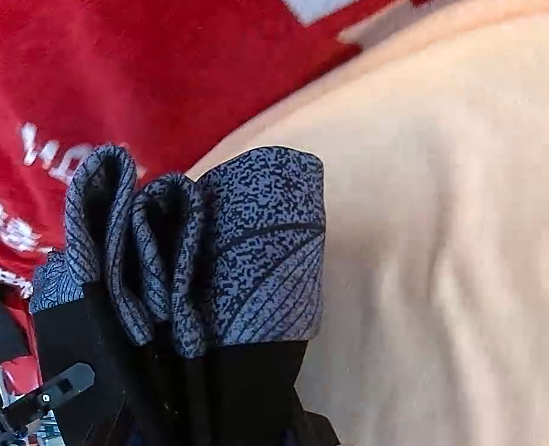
How far does the camera sit from point [116, 306]? No need to be exact. Use a full sentence. The estimated depth of point [116, 306] from the camera is 0.08 m.
distance from camera to point [223, 229]? No need to be exact. Use a full sentence. Looking through the camera, point [223, 229] is about 0.09 m away.
What's the distance to point [75, 122] from the camera position? No need to be exact. Use a full sentence. The distance from the camera to point [75, 122] is 0.23 m.
From where this photo was taken, how far away is point [213, 133]? No need to be exact. Use a full sentence. The range from the camera to point [213, 133] is 0.28 m.
Check whether the distance from the camera to point [446, 140] exceeds 0.1 m. Return a boolean. true
Point [242, 301] from point [395, 349], distance? No need to be exact. Use a full sentence. A straight line from point [242, 301] to point [395, 349] would be 0.12 m long.
From the camera, how far is point [242, 301]? No need to be exact. Use a full sentence. Relative to the camera, point [242, 301] sits at a depth of 0.09 m.
How far from point [116, 306] is point [75, 122]? No need to be exact. Use a full sentence. Going straight from point [75, 122] to point [116, 306] covers 0.21 m.
